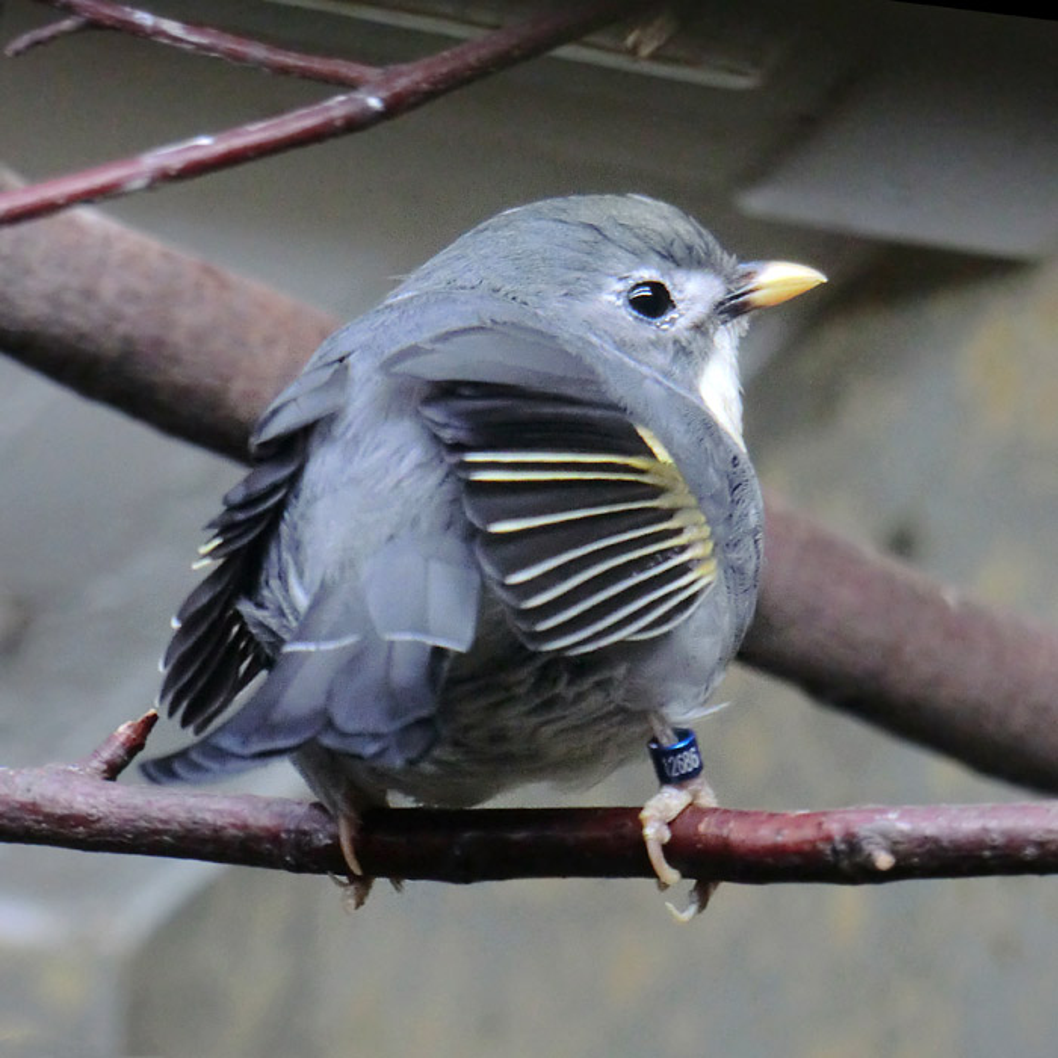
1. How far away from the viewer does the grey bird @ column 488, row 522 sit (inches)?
~11.3 in
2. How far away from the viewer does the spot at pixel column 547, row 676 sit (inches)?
~12.2 in
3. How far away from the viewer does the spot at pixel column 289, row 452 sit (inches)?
~12.6 in
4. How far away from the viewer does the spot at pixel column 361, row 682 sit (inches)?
~11.2 in
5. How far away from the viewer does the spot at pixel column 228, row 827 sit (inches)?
~12.6 in
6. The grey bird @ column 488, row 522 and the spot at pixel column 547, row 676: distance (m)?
~0.032 m
